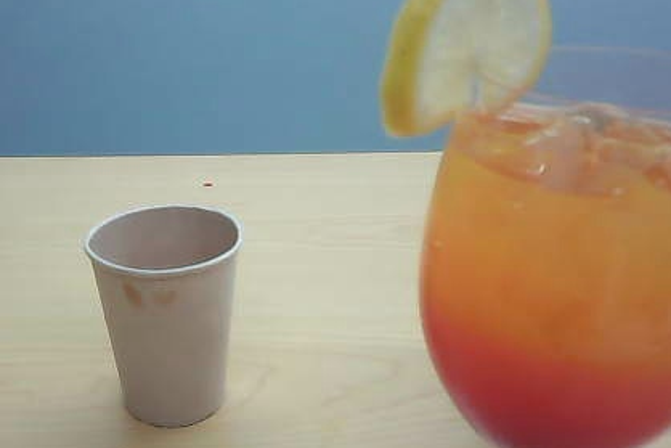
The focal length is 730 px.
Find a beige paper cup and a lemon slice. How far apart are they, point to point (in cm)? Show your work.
Beige paper cup: pixel (167, 309), depth ≈ 32.4 cm
Lemon slice: pixel (467, 36), depth ≈ 16.9 cm
Gap across the image ≈ 11.2 cm
Depth gap = 32.4 - 16.9 = 15.5 cm
Total distance = √(gap across the image² + depth gap²) = √(11.2² + 15.5²) = 19.1 cm
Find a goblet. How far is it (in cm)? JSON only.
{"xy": [580, 333], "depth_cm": 15.6}
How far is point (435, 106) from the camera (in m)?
0.173
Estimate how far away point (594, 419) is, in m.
0.167
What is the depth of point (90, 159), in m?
0.730
